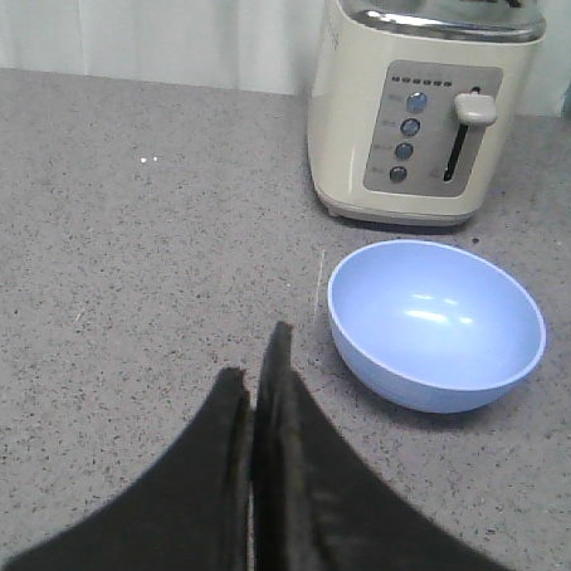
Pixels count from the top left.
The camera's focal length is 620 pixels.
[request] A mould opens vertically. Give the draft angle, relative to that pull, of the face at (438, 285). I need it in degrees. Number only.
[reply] 29
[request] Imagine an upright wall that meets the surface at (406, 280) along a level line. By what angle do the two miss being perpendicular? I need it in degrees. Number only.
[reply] 60
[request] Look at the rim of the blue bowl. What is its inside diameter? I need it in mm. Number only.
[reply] 124
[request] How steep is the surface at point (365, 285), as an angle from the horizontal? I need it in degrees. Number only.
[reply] 62
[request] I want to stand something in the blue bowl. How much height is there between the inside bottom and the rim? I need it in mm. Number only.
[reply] 48
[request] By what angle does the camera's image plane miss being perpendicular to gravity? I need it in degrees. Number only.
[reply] 48
